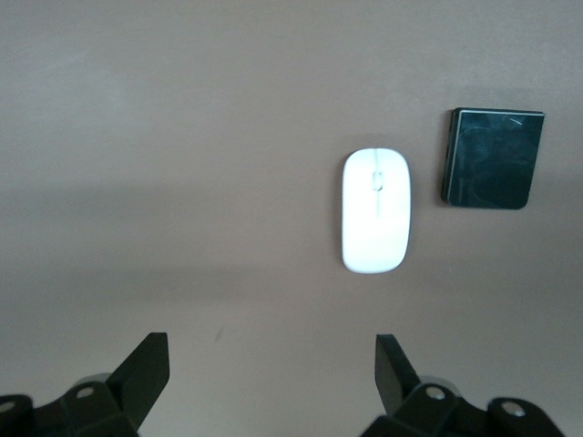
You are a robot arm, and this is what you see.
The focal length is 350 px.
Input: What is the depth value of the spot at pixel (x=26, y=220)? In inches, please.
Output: It's 12.8in away.
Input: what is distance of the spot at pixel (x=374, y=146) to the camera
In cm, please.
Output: It's 30.7cm away.
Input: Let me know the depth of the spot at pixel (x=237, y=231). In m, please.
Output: I'd say 0.325m.
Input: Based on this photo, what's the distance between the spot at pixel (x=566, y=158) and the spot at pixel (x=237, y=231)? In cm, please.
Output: About 29.9cm.
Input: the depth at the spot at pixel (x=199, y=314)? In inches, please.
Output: Somewhere near 13.6in.
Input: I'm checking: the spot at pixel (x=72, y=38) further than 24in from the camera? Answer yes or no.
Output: no
